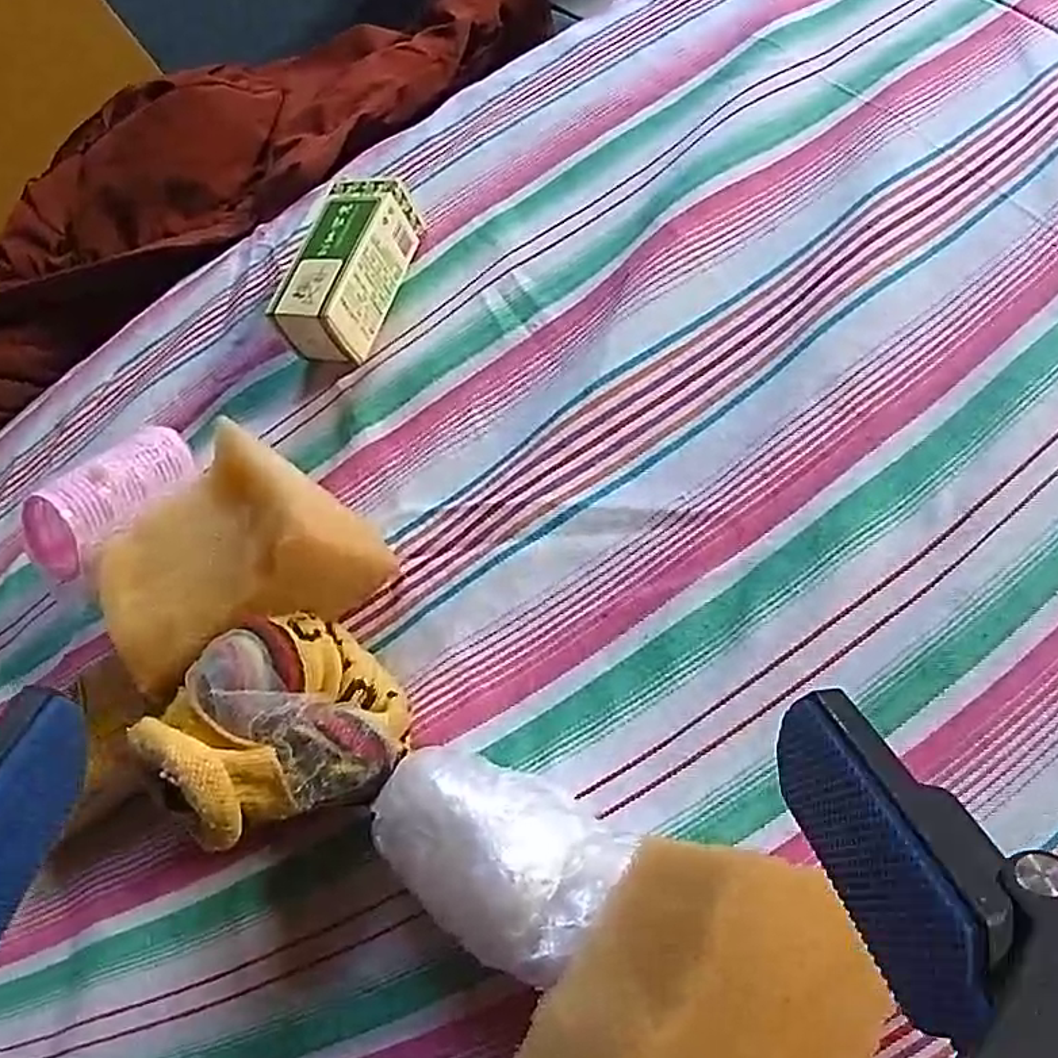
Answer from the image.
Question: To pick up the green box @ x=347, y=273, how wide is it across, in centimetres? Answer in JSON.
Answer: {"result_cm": 4.1}

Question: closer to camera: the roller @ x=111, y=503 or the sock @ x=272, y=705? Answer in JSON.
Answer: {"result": "sock"}

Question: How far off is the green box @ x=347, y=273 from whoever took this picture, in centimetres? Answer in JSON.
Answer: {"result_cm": 29.9}

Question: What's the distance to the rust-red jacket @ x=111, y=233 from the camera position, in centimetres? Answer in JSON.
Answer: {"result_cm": 49.2}

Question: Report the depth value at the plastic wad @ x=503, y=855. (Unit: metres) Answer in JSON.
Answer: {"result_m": 0.158}

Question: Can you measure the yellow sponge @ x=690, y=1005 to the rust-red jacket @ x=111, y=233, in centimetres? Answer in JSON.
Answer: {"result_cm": 51.0}

